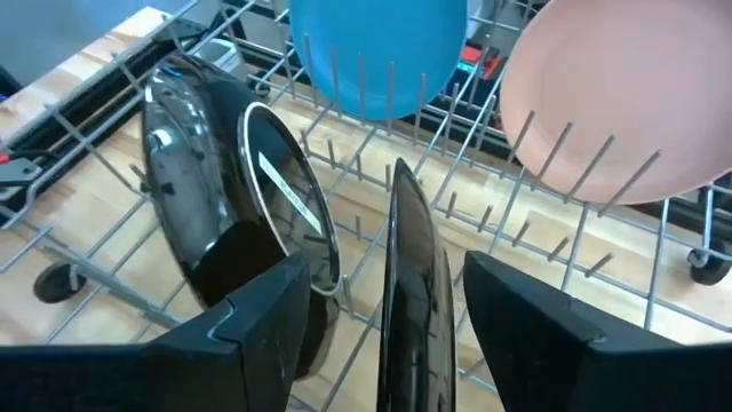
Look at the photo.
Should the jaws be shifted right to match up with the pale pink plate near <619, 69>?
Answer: Yes
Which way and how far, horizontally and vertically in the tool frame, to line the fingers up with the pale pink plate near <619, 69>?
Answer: To line the gripper up with the pale pink plate near <619, 69> in its own frame, it should move 7.9 in right and 2.1 in up.
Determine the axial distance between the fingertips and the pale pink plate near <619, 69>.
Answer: Counting only the direction the gripper points, the pale pink plate near <619, 69> is ahead of the jaw tips by 9.0 in.
